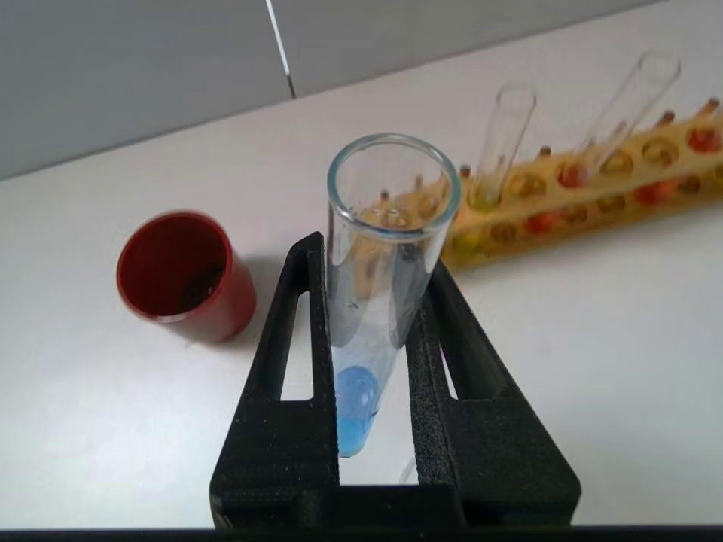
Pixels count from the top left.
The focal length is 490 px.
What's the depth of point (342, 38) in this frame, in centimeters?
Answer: Point (342, 38) sits about 42.9 cm away.
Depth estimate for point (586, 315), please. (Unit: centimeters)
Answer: Looks like 38.5 cm.
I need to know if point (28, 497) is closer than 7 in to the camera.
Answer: No
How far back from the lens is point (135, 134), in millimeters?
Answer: About 465 mm.
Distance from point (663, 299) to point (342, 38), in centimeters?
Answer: Straight line: 33.8 cm.
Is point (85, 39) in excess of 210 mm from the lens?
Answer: Yes
